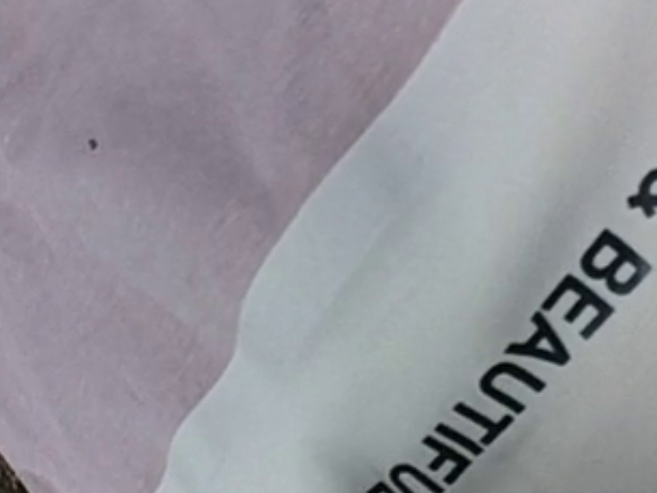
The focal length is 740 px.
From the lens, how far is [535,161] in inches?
3.07

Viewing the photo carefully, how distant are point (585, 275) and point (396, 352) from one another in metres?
0.03

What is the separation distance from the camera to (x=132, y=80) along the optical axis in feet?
0.38

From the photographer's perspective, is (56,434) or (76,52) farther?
(56,434)

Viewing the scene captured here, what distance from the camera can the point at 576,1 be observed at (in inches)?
2.81

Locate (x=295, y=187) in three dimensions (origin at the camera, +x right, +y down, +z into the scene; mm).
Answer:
(-5, -8, 99)

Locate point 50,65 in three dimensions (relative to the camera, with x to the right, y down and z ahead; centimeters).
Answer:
(-5.3, -3.4, 13.0)

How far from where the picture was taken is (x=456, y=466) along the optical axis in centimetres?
9.2

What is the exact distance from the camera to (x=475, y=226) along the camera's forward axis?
0.276 feet

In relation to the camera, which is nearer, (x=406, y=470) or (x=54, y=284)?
(x=406, y=470)

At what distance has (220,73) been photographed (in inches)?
4.09

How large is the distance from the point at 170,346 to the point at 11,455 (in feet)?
0.28

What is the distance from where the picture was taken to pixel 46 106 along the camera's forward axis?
133mm

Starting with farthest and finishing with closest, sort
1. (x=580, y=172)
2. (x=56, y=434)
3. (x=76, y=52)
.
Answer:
1. (x=56, y=434)
2. (x=76, y=52)
3. (x=580, y=172)

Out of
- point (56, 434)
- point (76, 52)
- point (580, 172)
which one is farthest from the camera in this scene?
point (56, 434)

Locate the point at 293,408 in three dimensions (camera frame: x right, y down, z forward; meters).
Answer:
(-0.005, 0.024, 0.108)

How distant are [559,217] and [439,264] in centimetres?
1.7

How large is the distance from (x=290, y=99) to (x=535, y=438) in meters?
0.05

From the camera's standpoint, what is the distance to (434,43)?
0.270ft

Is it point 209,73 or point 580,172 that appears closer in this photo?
point 580,172

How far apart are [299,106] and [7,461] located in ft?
0.46

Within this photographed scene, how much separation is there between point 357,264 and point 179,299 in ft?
0.12

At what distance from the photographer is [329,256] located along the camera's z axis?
9.8cm
